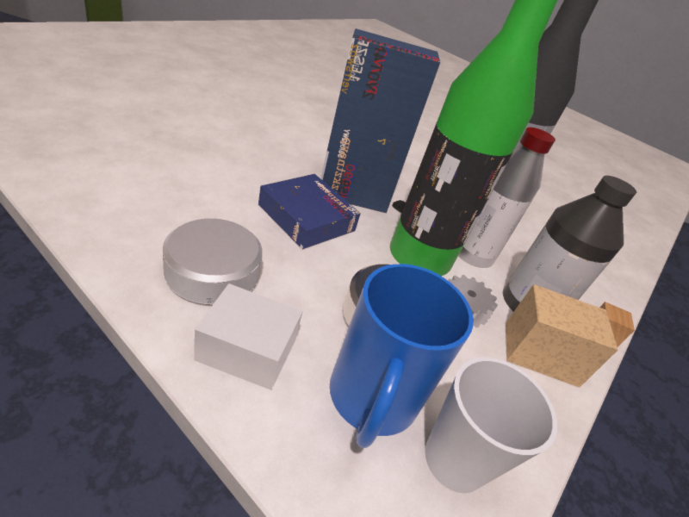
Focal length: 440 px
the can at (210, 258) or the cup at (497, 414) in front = The cup
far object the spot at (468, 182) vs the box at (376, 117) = The box at (376, 117)
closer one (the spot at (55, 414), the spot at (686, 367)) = The spot at (55, 414)
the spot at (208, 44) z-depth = 86.5 cm
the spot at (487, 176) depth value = 40.0 cm
